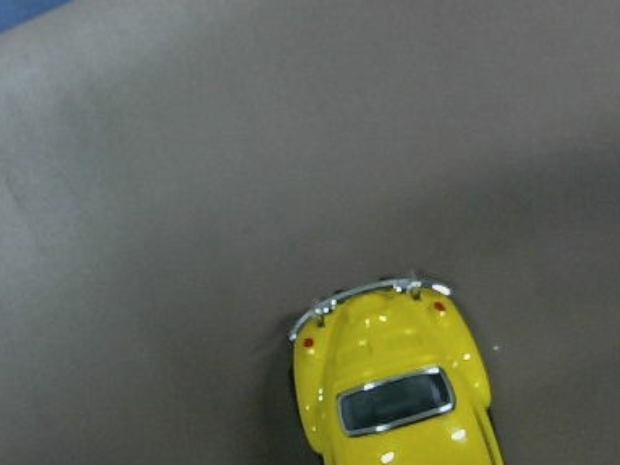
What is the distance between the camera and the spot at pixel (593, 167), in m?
0.188 meters.
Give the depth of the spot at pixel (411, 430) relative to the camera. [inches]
6.6 inches.
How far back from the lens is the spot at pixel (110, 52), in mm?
187 millimeters.
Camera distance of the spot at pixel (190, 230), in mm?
192 millimeters.
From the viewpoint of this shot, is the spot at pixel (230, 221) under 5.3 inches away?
No.
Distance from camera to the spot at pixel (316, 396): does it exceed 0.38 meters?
No.
